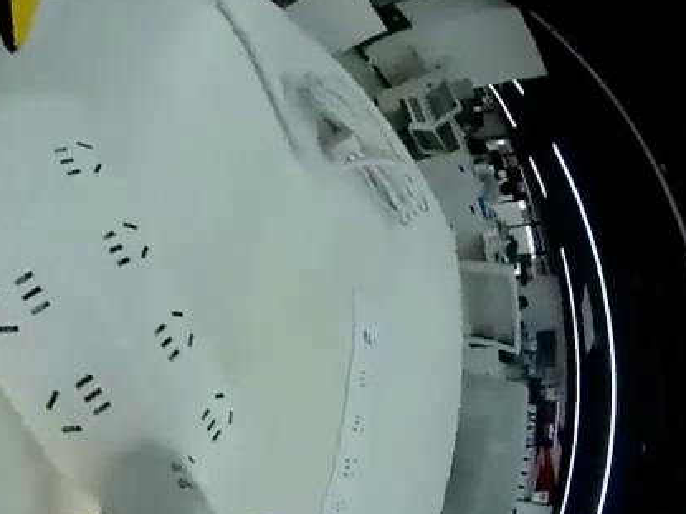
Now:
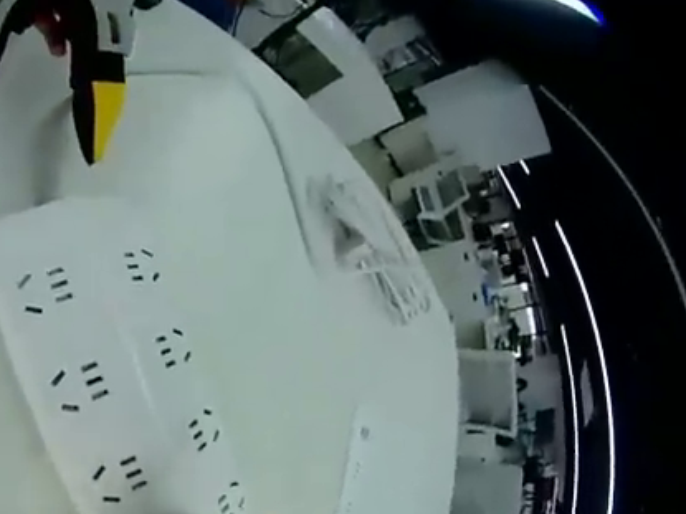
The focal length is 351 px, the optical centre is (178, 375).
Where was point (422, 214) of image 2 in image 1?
[413, 124]
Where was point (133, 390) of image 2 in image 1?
[79, 299]
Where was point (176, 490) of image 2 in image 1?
[147, 409]
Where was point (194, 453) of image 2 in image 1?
[164, 364]
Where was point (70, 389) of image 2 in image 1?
[5, 307]
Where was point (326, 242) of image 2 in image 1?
[309, 136]
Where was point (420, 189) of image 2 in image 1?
[410, 100]
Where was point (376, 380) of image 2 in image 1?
[374, 282]
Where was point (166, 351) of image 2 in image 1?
[116, 248]
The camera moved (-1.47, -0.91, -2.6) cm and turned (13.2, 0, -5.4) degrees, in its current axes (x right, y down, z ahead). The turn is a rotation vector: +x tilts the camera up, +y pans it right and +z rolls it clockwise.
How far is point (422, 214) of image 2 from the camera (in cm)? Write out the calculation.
Match in image 1: (413, 124)
Lens distortion: too large to triangulate
Depth ≈ 212.2 cm
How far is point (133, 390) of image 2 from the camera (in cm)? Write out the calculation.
Match in image 1: (79, 299)
Lens distortion: small
With the camera's turn undone = (79, 299) rotated by (-13.2, 0, 5.4) degrees = (85, 372)
Disparity in x = 85 - 133 = -48 px
Pixels from centre = 85 - 178 = -93 px
Depth = (focal length × move right - pixels from centre × move ahead) / disparity = (351 × (-1.47) - (-93) × (-2.6)) / (-48) = (-515.97 - 241.8) / (-48) = -757.77 / (-48) = 15.8 cm
